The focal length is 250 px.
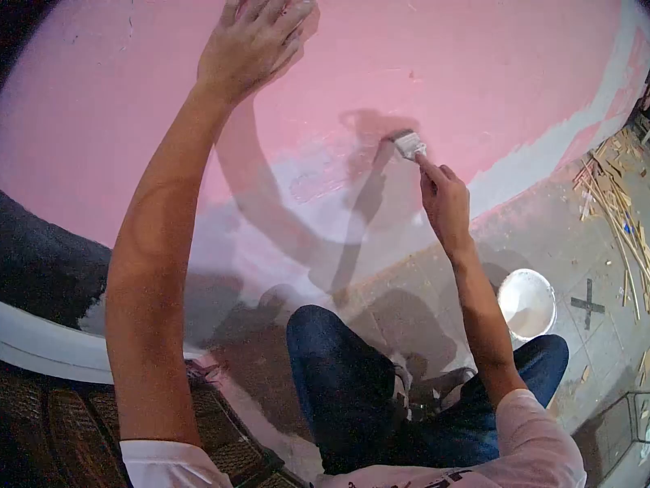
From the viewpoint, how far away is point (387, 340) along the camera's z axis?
1012 mm

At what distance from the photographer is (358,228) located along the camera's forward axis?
2.433 feet

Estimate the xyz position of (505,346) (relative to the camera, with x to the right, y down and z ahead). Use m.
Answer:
(0.310, 0.176, 0.320)

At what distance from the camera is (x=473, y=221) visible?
110.1cm

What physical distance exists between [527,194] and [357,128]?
4.182 feet

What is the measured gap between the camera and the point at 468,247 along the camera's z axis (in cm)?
34.8

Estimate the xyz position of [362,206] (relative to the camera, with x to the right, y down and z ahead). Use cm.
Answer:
(10.1, -10.0, 65.8)

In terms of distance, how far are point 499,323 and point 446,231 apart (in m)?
0.191

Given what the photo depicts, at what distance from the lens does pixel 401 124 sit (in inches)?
17.38

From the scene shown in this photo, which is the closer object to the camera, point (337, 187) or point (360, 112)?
point (360, 112)

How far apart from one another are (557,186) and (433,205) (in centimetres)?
148.3

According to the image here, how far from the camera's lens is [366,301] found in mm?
1096

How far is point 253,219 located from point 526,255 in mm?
1293

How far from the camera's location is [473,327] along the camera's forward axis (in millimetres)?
358

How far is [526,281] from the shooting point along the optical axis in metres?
0.778

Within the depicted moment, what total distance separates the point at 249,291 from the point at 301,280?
0.189 meters

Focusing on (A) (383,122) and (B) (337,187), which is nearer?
(A) (383,122)

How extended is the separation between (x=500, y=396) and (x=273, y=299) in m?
0.785

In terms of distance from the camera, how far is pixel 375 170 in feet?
1.763

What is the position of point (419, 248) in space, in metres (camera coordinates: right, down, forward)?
(0.433, 0.019, 1.091)
